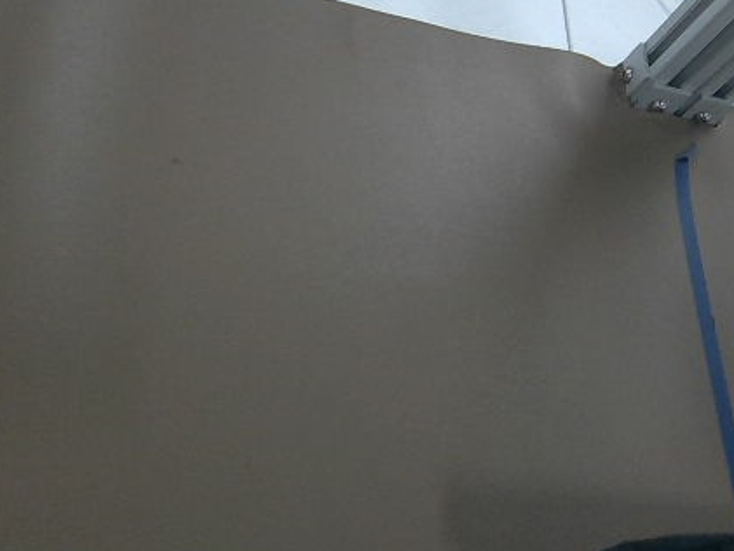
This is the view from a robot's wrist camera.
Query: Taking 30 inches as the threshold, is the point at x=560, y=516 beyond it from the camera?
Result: No
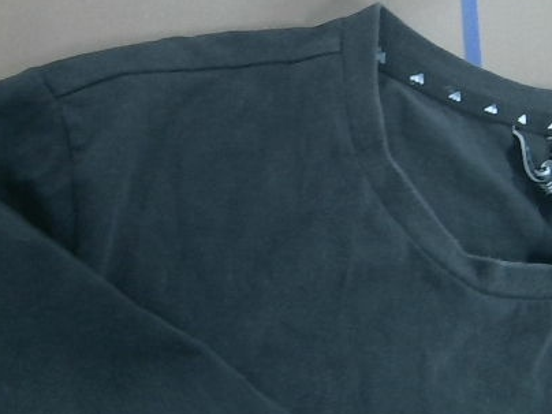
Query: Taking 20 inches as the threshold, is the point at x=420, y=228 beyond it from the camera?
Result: No
